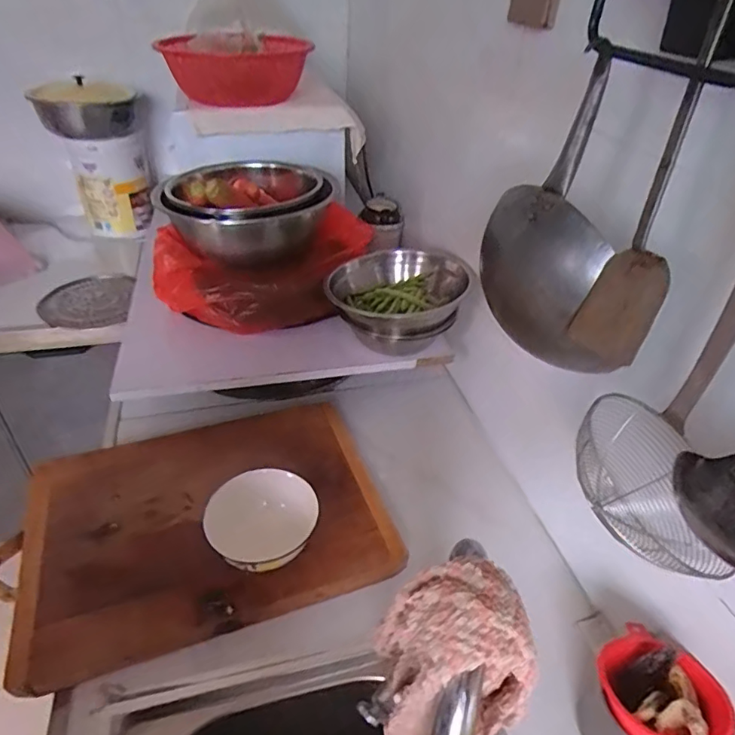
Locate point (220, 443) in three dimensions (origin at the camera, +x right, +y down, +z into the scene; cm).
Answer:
(-21.6, 11.2, 76.6)

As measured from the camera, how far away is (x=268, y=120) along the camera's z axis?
3.183ft

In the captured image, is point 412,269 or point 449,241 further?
point 449,241

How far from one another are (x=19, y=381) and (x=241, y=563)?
88.7cm

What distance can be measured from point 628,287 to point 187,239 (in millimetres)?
625

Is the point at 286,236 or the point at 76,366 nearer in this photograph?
the point at 286,236

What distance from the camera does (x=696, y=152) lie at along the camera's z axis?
1.356ft

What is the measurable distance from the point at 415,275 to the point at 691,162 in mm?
505

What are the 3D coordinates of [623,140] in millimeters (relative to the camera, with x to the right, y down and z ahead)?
(241, -214, 491)

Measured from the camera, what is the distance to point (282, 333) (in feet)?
2.946

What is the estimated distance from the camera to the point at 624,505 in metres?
0.446

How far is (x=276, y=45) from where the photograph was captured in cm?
101.8

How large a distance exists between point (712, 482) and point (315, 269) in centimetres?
67.7

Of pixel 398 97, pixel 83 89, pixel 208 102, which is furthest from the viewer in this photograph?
pixel 398 97

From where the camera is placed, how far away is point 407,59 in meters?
1.354

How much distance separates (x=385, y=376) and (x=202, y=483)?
1.229 feet

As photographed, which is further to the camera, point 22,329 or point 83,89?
point 83,89

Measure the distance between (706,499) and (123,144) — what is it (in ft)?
4.627

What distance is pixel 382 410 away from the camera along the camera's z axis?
94.3 cm

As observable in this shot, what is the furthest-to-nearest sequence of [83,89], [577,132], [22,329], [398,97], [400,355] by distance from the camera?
[398,97]
[83,89]
[22,329]
[400,355]
[577,132]

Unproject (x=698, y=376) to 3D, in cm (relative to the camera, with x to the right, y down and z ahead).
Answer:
(23.5, 0.6, 37.0)

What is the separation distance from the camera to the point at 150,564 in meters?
0.615

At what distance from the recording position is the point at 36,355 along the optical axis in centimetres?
110.7
